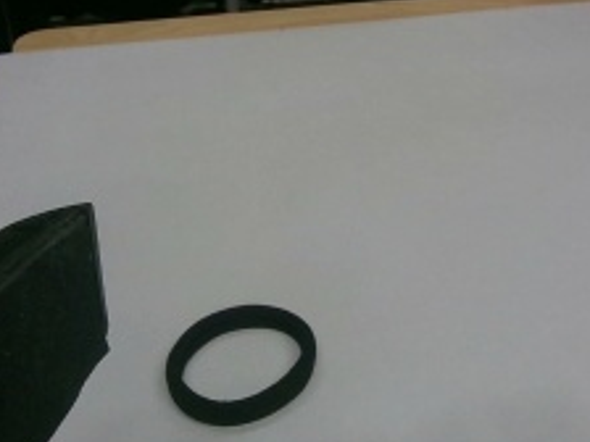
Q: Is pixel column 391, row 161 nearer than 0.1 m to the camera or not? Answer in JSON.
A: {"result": false}
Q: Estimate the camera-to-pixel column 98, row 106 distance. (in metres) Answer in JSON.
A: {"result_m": 0.346}
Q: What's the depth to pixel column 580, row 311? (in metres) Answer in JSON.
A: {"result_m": 0.218}
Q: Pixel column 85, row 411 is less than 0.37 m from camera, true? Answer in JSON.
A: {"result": true}
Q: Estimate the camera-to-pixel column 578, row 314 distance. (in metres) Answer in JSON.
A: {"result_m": 0.217}
